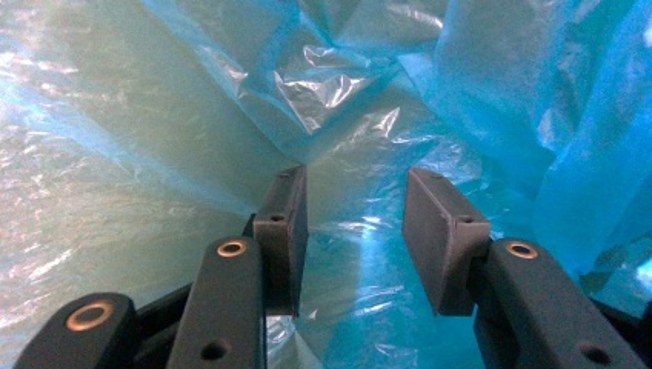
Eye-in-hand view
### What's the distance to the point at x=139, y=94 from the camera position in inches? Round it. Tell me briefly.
Close to 6 in.

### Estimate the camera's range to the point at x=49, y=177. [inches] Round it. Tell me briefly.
The camera is 6 in from the point at x=49, y=177.

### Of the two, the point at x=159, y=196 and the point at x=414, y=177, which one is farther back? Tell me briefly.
The point at x=159, y=196 sits farther back.

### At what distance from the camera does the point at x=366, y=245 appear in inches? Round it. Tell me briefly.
Looks like 7 in.

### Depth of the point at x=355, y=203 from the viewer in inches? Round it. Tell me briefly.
Depth: 7 in.

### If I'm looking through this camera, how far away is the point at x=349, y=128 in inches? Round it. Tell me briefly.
7 in.

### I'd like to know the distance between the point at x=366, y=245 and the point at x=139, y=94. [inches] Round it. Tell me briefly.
5 in or so.

